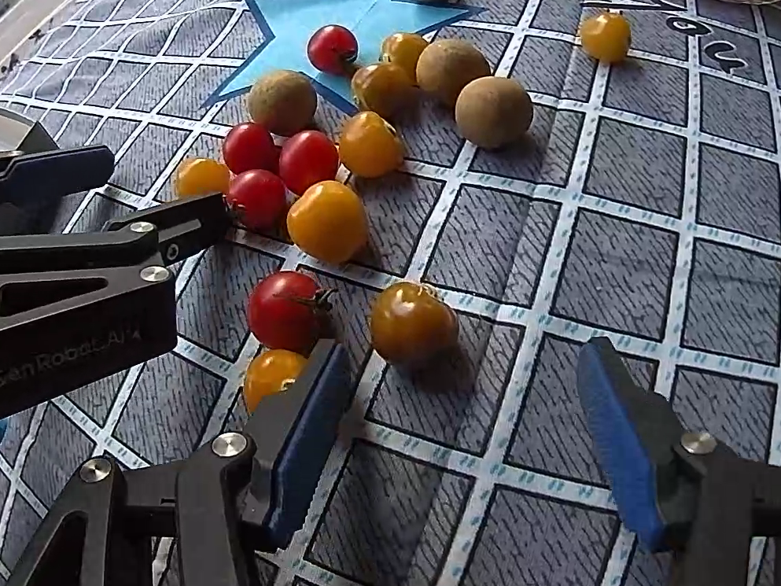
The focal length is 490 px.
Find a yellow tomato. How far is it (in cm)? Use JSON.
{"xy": [326, 220], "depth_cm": 13.3}
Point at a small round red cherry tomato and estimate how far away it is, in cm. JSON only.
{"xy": [257, 192], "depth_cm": 14.7}
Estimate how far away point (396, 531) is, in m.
0.10
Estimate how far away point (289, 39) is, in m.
0.21
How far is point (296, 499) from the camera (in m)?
0.07
